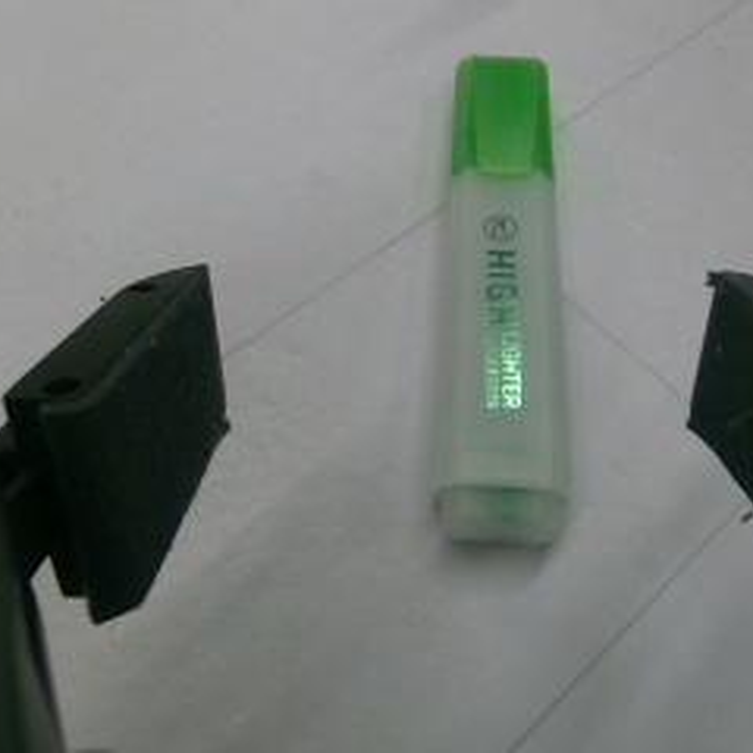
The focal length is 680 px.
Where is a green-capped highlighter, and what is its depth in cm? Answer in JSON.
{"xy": [503, 453], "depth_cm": 12.3}
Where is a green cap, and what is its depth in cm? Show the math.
Pixel: (503, 123)
Edges: (456, 117), (547, 117)
Apparent span = 547 − 456 = 91 px
Real span ≈ 2.2 cm
Depth = focal length × real span / apparent span = 680 × 2.2 / 91 = 16.4 cm
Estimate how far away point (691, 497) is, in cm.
13.3
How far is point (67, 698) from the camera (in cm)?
11.6
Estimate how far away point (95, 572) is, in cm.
7.7
